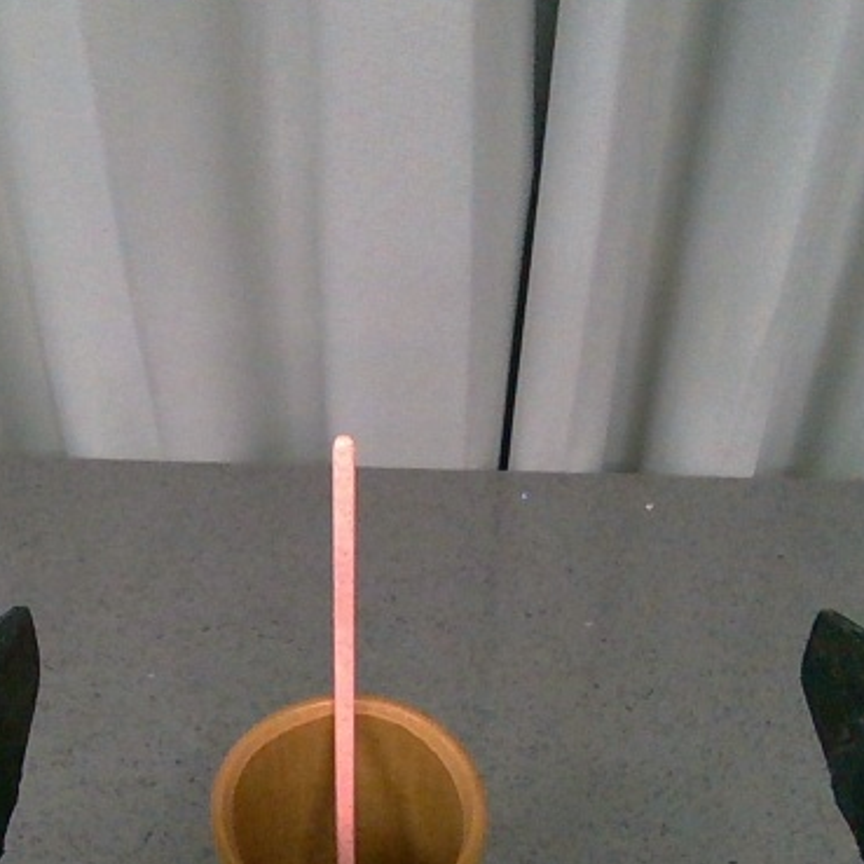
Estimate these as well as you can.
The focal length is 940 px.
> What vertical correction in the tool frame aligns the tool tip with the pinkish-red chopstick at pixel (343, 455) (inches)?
3.3 inches down
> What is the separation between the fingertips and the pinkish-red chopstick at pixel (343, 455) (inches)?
Approx. 7.5 inches
